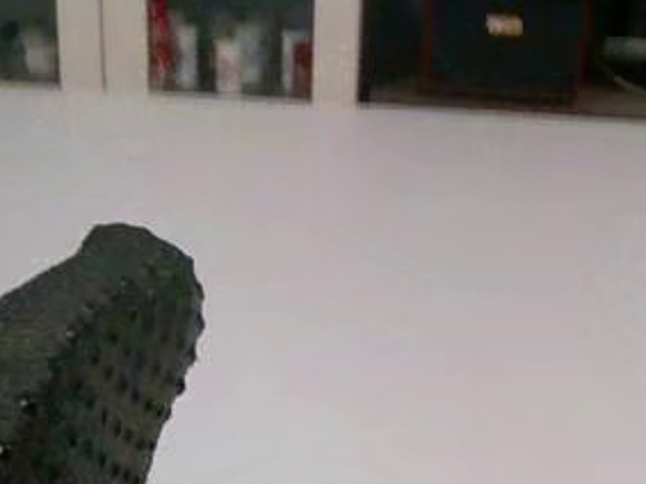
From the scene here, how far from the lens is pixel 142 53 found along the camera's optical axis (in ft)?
4.114

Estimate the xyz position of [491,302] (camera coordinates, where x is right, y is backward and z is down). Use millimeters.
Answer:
(80, -437, 28)

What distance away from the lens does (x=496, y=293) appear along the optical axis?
0.445 meters

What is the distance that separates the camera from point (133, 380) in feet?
0.298

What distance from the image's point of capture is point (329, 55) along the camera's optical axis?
4.014 feet

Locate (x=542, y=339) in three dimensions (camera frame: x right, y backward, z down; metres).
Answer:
(0.095, -0.402, 0.042)

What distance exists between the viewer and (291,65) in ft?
4.238

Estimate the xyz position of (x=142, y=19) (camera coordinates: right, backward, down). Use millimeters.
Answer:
(-236, -1236, -294)

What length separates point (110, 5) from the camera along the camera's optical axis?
4.045ft

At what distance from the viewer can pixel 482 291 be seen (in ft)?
1.468

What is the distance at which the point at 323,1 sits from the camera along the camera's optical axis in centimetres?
119.5

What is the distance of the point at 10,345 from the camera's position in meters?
0.079
